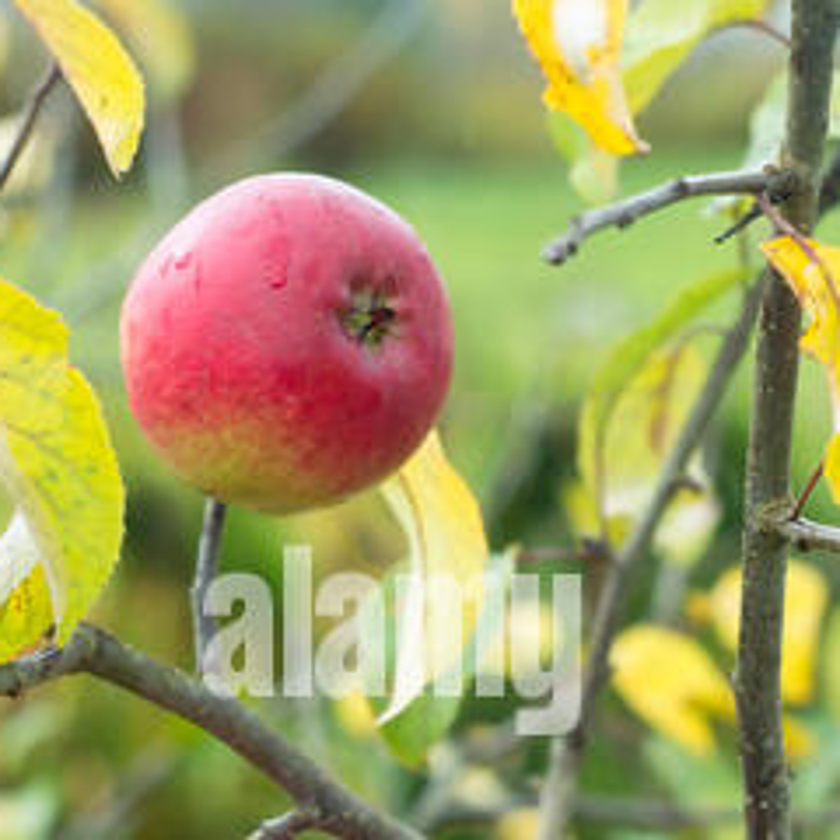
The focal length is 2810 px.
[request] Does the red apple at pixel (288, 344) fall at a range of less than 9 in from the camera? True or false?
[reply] False.
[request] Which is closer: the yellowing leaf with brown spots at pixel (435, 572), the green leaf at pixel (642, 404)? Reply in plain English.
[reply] In this photo, of the yellowing leaf with brown spots at pixel (435, 572) and the green leaf at pixel (642, 404), the one closer to the camera is the yellowing leaf with brown spots.
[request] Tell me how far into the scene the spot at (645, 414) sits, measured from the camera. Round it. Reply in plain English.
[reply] The spot at (645, 414) sits 78 cm from the camera.
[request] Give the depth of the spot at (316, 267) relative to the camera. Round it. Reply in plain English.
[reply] The spot at (316, 267) appears at a camera distance of 57 cm.
